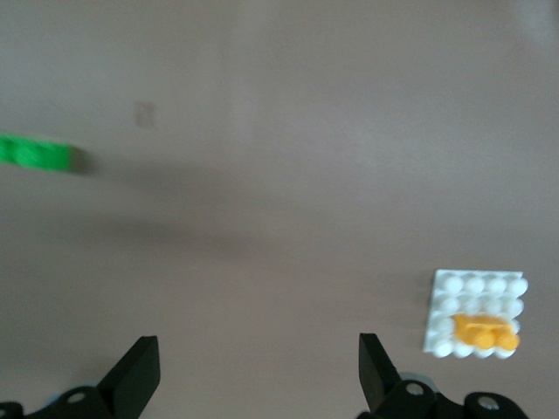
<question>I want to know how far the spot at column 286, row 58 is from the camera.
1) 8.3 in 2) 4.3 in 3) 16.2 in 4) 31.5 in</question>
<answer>3) 16.2 in</answer>
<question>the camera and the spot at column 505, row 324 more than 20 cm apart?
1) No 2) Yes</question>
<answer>2) Yes</answer>
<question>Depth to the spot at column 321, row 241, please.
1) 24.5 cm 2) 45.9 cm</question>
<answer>2) 45.9 cm</answer>
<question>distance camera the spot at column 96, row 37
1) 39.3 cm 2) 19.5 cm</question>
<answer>1) 39.3 cm</answer>
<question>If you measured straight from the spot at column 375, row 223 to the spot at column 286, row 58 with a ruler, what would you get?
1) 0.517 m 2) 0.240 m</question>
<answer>2) 0.240 m</answer>
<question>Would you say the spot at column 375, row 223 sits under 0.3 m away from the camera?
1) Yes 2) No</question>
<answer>2) No</answer>
